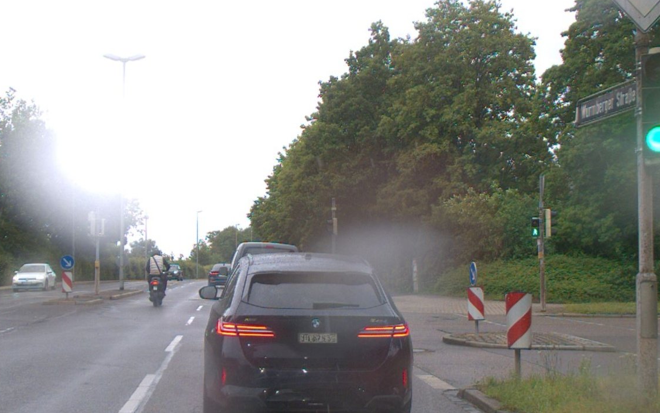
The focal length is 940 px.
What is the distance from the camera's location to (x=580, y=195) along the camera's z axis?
39.5 m

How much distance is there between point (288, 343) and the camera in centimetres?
749

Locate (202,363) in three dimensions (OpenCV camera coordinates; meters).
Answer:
(-1.01, 1.19, 7.41)

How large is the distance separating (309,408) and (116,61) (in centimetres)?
3806

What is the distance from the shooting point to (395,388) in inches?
296

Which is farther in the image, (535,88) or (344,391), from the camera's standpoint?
(535,88)

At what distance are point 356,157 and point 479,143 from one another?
8040mm

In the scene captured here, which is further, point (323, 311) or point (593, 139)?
point (593, 139)

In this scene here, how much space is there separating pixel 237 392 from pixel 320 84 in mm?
54428

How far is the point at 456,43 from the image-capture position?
48125 millimetres

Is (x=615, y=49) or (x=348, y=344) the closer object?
(x=348, y=344)

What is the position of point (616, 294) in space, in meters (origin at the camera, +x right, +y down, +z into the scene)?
(10.53, 3.09, 35.55)

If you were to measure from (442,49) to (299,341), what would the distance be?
44965 millimetres

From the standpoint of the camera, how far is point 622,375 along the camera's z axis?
10.0 meters

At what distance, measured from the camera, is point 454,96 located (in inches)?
1890

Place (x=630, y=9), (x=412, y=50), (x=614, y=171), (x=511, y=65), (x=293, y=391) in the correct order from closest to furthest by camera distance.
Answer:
(x=293, y=391), (x=630, y=9), (x=614, y=171), (x=511, y=65), (x=412, y=50)

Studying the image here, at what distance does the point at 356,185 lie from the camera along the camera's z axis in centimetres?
5427

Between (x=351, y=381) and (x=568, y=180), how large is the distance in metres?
36.4

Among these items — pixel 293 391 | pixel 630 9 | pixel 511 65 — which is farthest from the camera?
pixel 511 65

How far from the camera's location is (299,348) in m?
7.46

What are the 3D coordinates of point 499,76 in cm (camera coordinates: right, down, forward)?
(853, -623, 4872)

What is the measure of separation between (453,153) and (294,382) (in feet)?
134

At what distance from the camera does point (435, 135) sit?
156 feet
